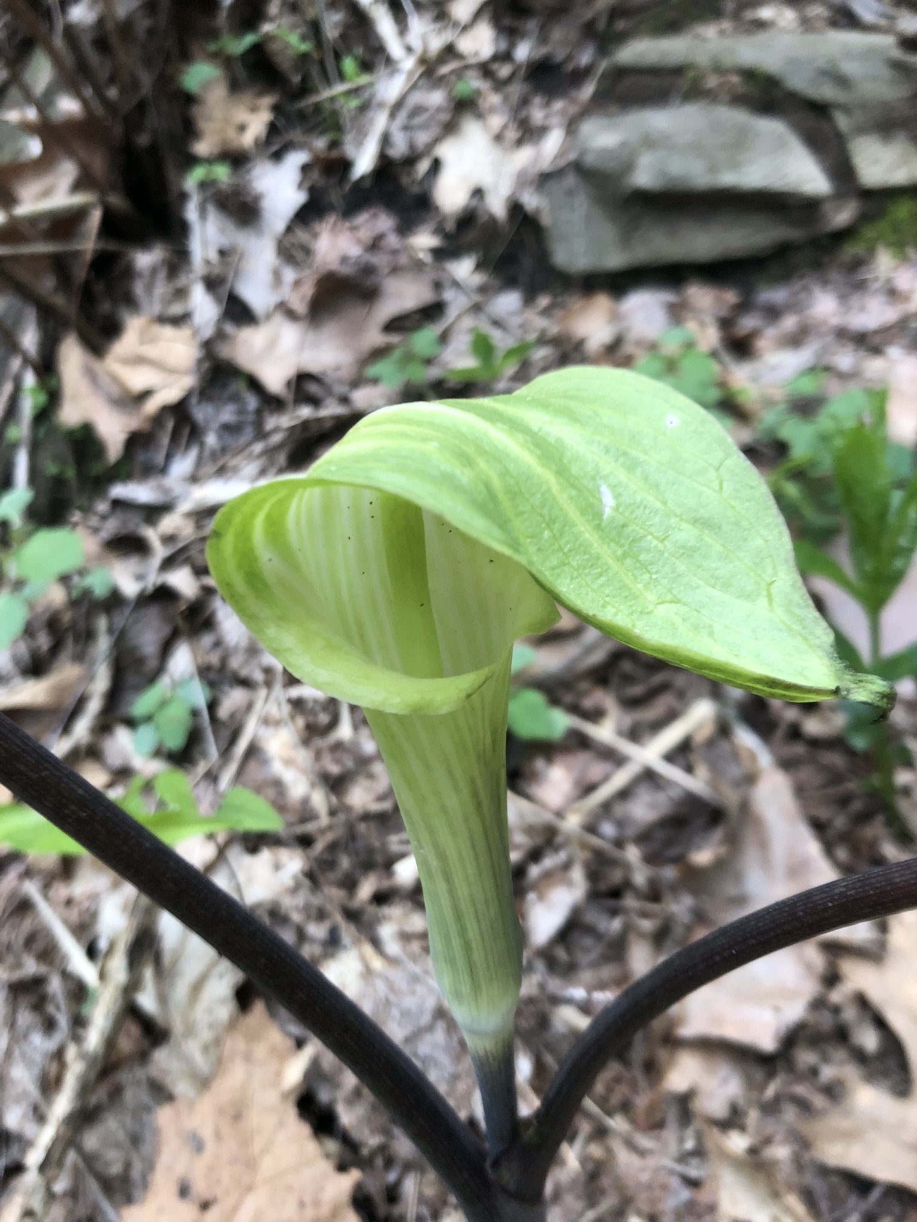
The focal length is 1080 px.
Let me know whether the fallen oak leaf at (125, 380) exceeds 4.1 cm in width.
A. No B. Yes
B
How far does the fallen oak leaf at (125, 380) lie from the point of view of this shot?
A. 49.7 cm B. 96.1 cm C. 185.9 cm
A
